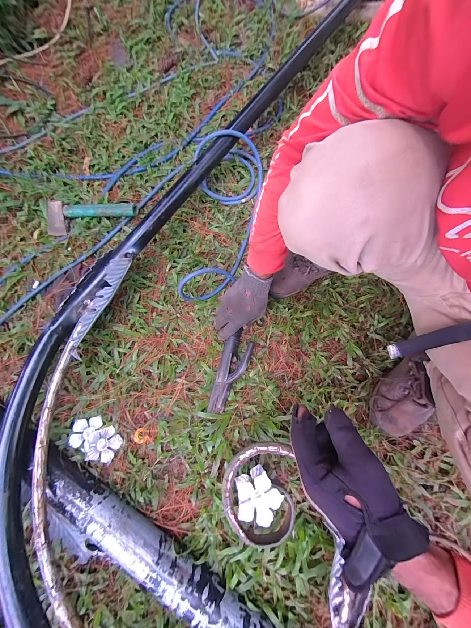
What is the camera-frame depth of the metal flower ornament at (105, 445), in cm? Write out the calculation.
Edges: (83, 445), (122, 445)
Real size parallel to the image plane ≈ 8.8 cm
Size in the image = 122 - 83 = 39 px
Focal length ≈ 240 px
Distance from the camera = focal length * real size / size in the image = 240 * 8.8 / 39 = 54.2 cm
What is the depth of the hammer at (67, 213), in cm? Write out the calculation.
Edges: (46, 212), (137, 212)
Real size parallel to the image plane ≈ 25.8 cm
Size in the image = 137 - 46 = 91 px
Distance from the camera = focal length * real size / size in the image = 240 * 25.8 / 91 = 68.0 cm
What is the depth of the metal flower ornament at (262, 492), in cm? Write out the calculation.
Edges: (259, 464), (259, 527)
Real size parallel to the image plane ≈ 11.4 cm
Size in the image = 527 - 464 = 63 px
Distance from the camera = focal length * real size / size in the image = 240 * 11.4 / 63 = 43.4 cm
